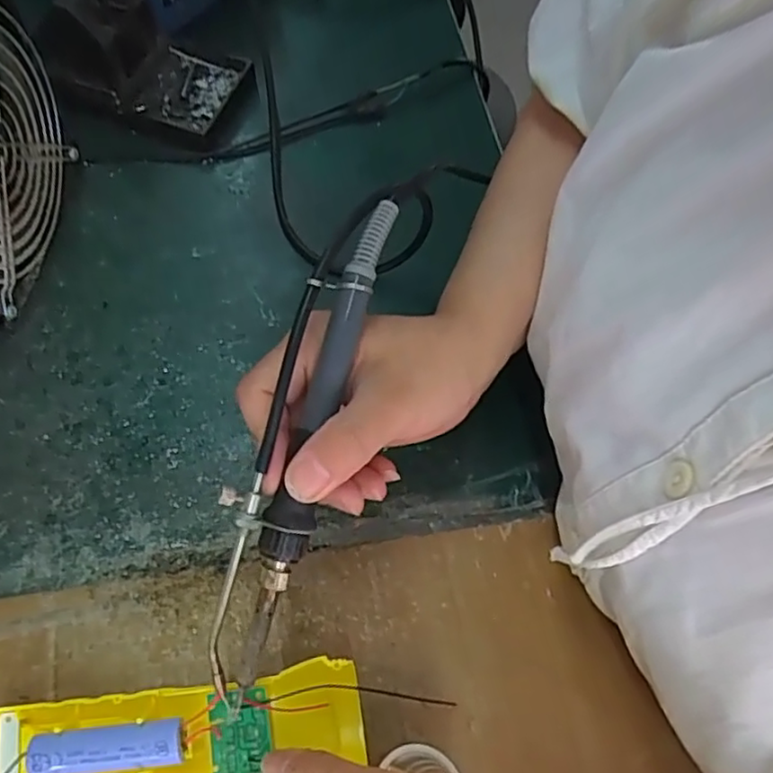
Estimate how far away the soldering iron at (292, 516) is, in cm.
25.6
